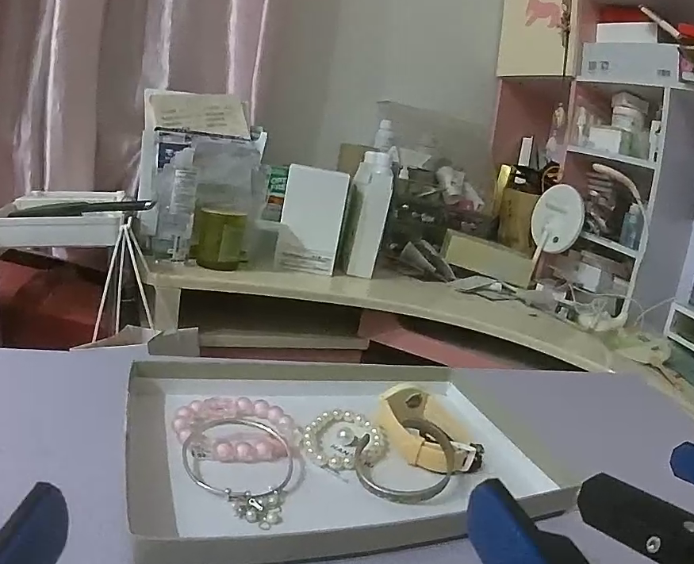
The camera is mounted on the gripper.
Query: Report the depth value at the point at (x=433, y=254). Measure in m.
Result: 1.071
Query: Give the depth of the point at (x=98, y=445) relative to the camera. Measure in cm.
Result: 27.6
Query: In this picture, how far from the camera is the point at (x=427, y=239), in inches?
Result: 45.0
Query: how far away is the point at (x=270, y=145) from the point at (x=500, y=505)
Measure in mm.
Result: 1107
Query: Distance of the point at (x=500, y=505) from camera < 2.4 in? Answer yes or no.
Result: no
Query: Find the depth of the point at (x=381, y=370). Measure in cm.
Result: 43.3
